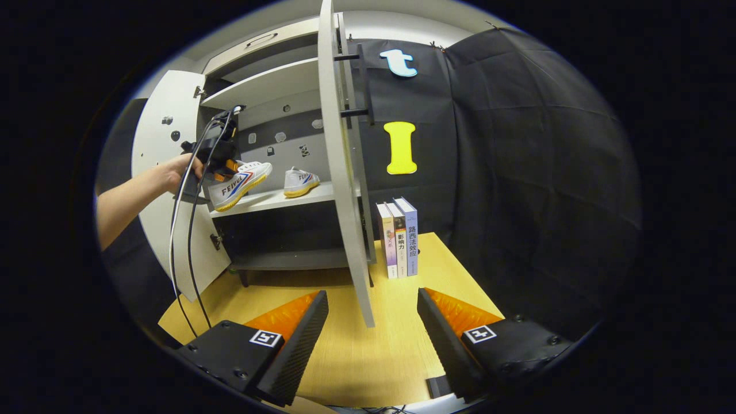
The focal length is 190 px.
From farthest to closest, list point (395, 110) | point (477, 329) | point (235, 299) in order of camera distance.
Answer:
point (395, 110) → point (235, 299) → point (477, 329)

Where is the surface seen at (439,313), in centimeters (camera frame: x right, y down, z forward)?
(4.5, 7.4, 9.4)

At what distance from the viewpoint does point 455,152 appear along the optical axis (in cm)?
89.4

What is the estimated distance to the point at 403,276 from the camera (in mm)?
562

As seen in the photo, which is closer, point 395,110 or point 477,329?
point 477,329

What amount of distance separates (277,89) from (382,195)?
0.706 meters

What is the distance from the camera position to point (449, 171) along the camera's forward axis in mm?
927

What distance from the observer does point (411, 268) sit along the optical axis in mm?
556

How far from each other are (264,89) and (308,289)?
2.652 ft

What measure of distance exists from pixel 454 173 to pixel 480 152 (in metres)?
0.224

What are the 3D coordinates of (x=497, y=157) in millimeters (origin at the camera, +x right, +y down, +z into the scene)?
(593, -284, 649)

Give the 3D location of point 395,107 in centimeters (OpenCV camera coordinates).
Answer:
(13.5, -58.1, 75.4)

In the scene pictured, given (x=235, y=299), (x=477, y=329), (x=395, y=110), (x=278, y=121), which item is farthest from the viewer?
(x=395, y=110)

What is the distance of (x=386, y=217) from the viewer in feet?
1.645

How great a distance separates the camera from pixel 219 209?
34.4cm

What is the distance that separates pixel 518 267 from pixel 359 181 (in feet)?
2.750

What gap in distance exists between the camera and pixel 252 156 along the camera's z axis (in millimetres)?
628

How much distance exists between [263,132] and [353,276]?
733 mm

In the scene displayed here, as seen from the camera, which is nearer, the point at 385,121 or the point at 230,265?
the point at 230,265

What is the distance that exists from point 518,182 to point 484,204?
0.256 metres

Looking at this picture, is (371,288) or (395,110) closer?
(371,288)

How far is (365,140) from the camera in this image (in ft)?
2.518

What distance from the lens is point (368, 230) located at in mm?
456
